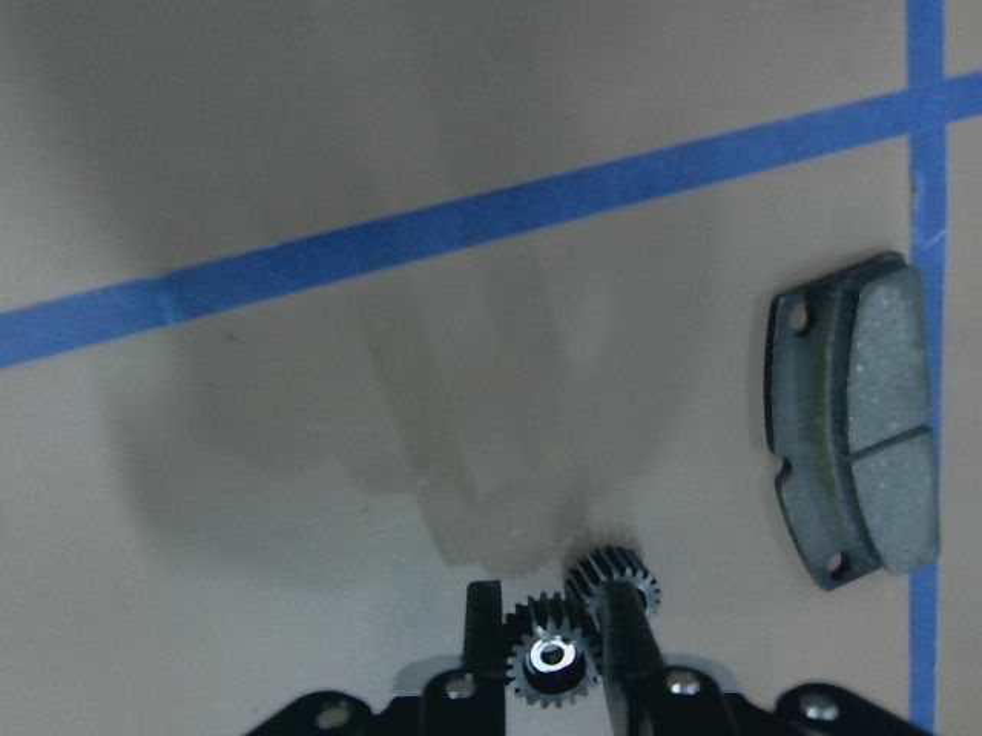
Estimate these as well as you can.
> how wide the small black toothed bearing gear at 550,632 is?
That'd be about 16 millimeters.
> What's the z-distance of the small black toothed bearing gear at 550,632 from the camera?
Looks like 139 millimeters.
